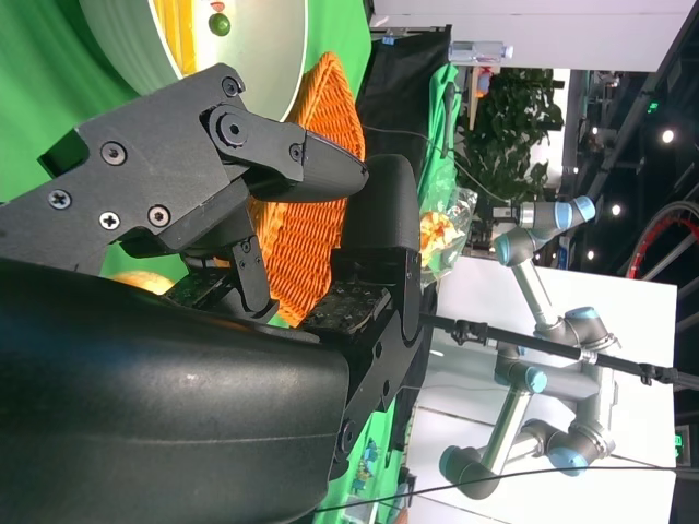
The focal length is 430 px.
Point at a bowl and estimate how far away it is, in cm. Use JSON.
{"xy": [263, 46], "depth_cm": 35.0}
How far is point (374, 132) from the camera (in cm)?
114.7
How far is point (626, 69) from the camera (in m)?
2.744
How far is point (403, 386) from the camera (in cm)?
118.3
